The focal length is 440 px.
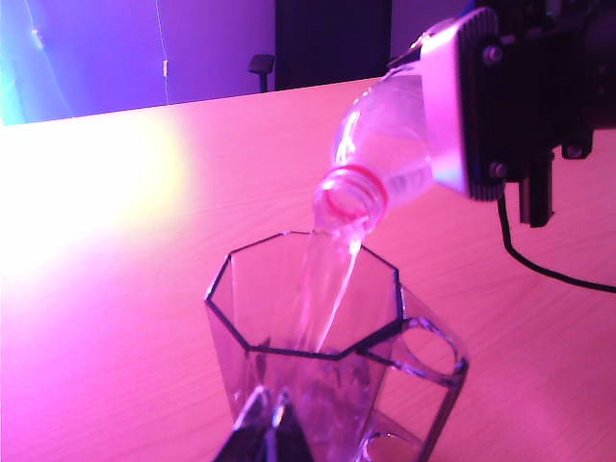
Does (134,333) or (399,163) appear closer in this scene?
(399,163)

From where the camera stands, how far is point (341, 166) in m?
0.199

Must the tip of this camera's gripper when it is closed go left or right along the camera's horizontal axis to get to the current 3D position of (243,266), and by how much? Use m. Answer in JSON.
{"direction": "left", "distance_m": 0.024}

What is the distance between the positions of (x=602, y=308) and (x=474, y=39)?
0.255 metres

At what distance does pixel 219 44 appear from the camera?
178.8 centimetres

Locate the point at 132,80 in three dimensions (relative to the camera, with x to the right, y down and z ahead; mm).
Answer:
(-715, -591, 1708)

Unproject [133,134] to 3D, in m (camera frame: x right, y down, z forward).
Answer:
(-0.247, -0.132, 0.593)

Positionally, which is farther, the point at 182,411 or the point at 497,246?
the point at 497,246

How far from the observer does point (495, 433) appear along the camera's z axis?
23.9cm

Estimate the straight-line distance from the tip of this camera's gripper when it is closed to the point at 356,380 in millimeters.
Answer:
76

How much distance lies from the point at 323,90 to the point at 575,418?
674mm

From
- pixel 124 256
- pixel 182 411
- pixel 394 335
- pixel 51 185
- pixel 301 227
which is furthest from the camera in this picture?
pixel 51 185

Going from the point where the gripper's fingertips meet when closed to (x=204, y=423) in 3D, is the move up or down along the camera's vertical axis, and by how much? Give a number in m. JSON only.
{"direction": "down", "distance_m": 0.067}

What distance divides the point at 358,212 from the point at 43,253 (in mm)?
300

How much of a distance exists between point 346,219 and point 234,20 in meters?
1.816

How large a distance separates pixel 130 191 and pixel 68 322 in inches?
7.61

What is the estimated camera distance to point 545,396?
260 mm

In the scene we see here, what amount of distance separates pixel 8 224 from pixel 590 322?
49.1cm

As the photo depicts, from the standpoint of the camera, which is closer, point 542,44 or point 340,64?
point 542,44

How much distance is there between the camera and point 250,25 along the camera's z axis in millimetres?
1804

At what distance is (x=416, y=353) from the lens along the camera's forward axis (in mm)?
286

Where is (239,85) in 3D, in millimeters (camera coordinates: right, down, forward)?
(-335, -640, 1904)

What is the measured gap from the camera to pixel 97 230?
0.396 m

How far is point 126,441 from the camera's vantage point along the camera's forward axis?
230mm

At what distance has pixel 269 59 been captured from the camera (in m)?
1.594

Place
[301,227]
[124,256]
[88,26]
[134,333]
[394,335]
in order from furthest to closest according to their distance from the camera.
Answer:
[88,26] → [301,227] → [124,256] → [134,333] → [394,335]

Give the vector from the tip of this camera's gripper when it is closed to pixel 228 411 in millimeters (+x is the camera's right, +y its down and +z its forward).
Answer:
(-40, 63, 151)
